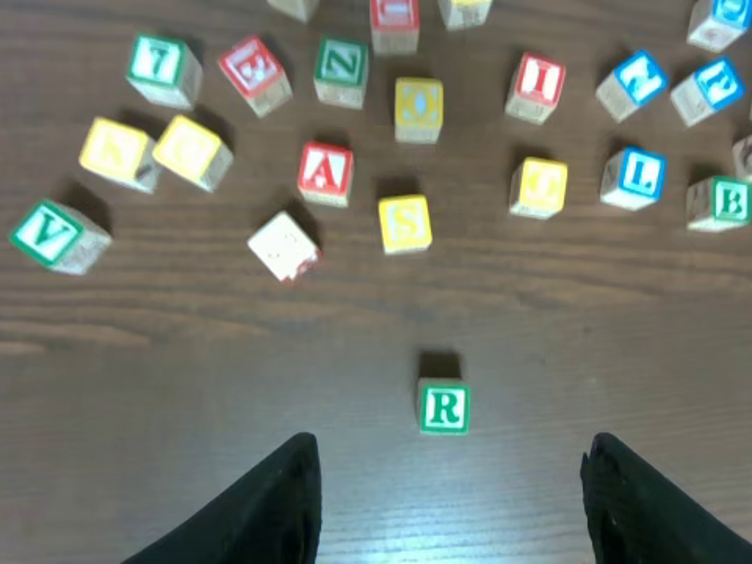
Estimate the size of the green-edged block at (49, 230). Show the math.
Physical span ≈ 3.1 cm
Opposite edges: (28, 255), (65, 213)
Apparent span = √((65 − 28)² + (255 − 213)²) = 56 px
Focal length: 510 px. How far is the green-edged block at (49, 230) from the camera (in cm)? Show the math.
Depth = focal length × physical span / apparent span = 510 × 3.1 / 56 = 28.2 cm
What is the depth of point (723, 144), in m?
0.38
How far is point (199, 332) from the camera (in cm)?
32.3
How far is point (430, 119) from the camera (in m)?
0.32
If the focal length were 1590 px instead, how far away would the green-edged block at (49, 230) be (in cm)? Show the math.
Depth = focal length × physical span / apparent span = 1590 × 3.1 / 56 = 88.0 cm
